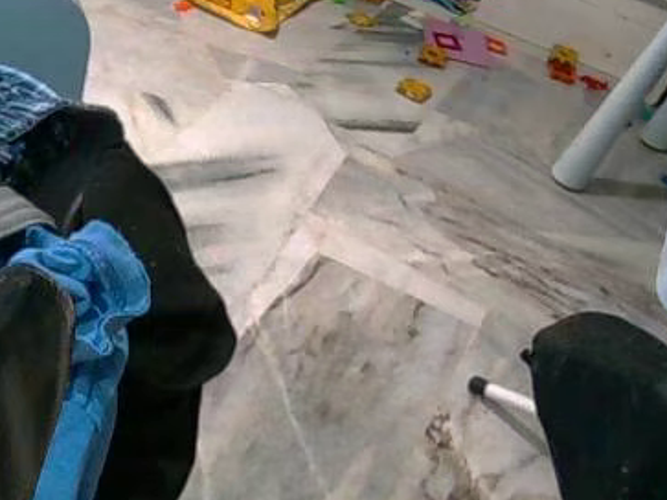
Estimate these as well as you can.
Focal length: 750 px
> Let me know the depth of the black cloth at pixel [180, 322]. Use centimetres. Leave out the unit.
30.5
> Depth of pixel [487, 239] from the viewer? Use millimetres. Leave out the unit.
1424
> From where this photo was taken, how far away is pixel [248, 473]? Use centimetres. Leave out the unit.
91.9
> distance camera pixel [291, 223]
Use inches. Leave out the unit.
51.2
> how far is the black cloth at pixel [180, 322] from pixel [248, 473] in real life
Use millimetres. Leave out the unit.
666
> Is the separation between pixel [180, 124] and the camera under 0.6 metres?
Nope
